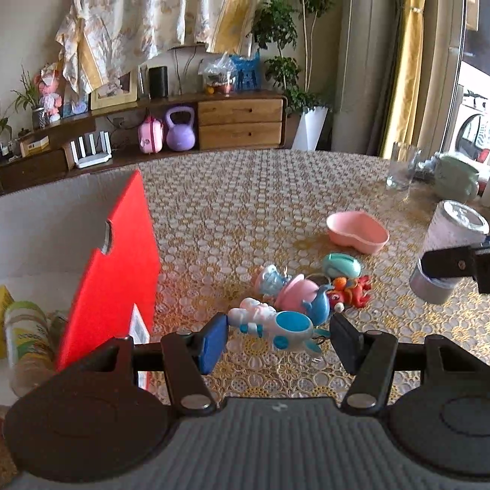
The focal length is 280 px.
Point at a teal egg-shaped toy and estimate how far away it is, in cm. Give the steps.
Pixel: (340, 264)
Edges: (321, 265), (361, 267)
Apparent size = sqrt((361 - 321)**2 + (267 - 265)**2) = 40 px
Physical size ~ 4.0 cm
Distance = focal length * physical size / apparent size = 280 * 4.0 / 40 = 28.0 cm
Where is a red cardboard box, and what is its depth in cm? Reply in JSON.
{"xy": [112, 271], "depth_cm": 14.5}
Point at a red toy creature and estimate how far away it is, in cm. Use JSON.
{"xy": [352, 292], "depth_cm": 24.8}
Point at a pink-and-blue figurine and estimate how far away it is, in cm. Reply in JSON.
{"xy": [293, 290], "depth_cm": 22.4}
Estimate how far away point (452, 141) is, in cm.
154.8
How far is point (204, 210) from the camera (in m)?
0.372
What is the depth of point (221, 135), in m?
1.507
